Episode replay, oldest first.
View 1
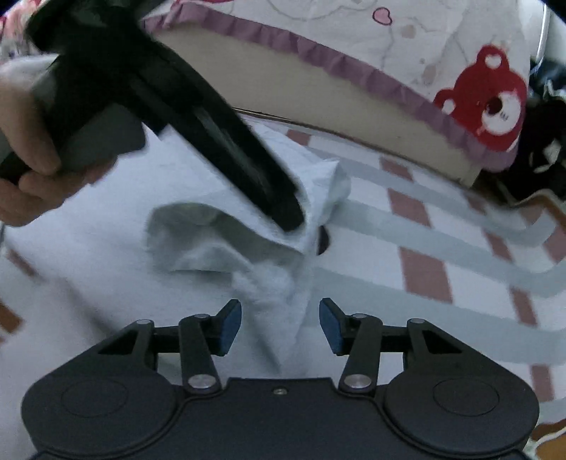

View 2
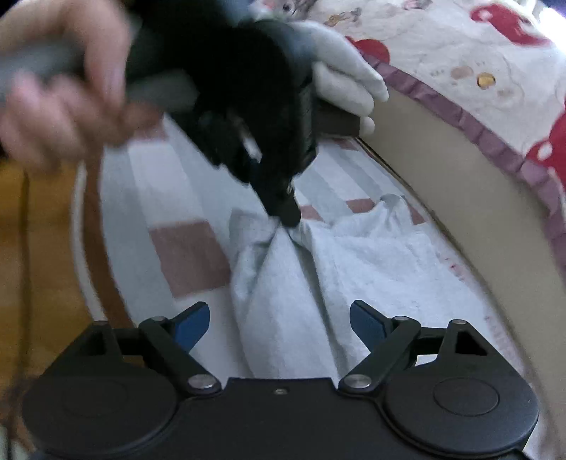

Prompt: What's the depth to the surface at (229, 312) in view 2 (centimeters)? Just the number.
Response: 17.5

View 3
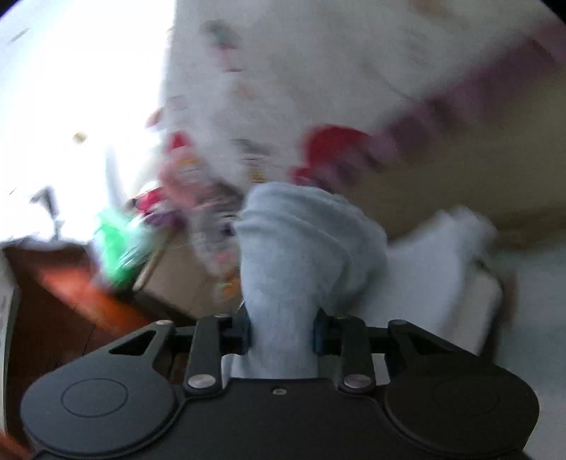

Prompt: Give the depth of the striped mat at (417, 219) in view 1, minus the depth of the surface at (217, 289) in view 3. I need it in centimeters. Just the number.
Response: -27.2

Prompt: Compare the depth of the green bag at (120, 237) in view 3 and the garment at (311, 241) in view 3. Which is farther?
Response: green bag

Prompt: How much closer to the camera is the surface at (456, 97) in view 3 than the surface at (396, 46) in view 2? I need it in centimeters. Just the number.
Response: 24.5

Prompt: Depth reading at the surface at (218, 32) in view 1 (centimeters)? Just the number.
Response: 38.2

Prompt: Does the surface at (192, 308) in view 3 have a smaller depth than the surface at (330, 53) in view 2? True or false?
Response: false

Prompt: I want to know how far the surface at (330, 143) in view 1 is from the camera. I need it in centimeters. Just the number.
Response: 44.2

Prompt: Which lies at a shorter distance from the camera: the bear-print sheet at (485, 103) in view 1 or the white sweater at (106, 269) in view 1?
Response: white sweater

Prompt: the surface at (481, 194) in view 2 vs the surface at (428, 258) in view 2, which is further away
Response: surface at (481, 194) in view 2

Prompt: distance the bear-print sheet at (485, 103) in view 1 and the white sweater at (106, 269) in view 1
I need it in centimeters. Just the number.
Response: 63.5

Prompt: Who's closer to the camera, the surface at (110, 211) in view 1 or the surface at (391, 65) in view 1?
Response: surface at (110, 211) in view 1

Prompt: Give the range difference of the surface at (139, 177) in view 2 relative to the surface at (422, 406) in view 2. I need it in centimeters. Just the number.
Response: 17.2

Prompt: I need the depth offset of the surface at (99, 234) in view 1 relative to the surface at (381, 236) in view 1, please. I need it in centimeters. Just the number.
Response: -7.8

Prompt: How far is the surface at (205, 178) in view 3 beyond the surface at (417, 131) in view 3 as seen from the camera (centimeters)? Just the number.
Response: 34.4

